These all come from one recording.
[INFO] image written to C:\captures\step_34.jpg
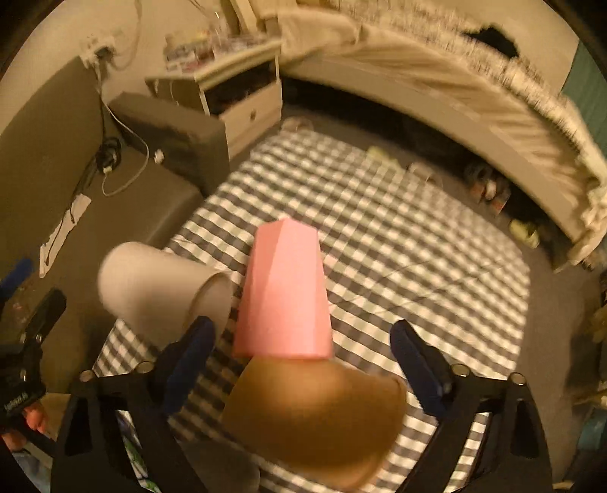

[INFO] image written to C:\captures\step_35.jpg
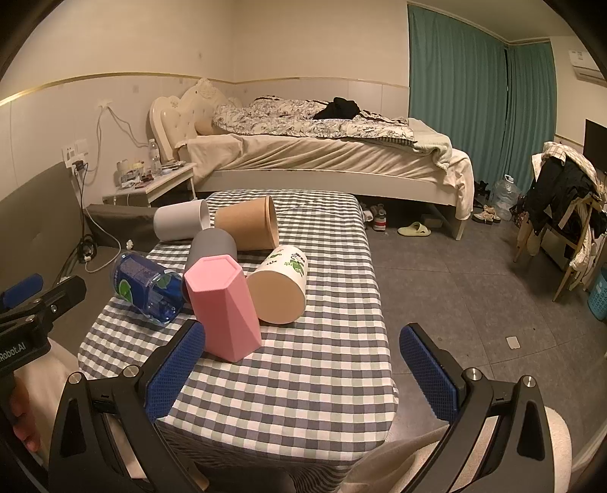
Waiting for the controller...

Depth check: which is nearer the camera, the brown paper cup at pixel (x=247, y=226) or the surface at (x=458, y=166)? brown paper cup at pixel (x=247, y=226)
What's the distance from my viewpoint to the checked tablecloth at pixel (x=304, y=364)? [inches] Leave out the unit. 8.4
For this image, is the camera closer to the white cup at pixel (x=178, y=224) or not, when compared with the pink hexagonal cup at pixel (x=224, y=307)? no
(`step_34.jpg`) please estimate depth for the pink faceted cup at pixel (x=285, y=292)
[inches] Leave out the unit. 5.4
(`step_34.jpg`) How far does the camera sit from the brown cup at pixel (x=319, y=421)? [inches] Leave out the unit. 3.7
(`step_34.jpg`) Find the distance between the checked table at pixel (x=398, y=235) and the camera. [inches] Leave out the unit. 8.5
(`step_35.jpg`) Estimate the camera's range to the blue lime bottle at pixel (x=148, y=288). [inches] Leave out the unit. 8.3
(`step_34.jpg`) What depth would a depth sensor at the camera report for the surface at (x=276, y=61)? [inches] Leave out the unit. 30.0
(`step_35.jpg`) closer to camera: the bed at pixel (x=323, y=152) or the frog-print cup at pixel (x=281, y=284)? frog-print cup
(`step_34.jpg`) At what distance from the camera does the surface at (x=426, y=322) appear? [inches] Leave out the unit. 7.1
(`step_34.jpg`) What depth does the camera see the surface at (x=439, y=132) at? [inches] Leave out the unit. 36.9
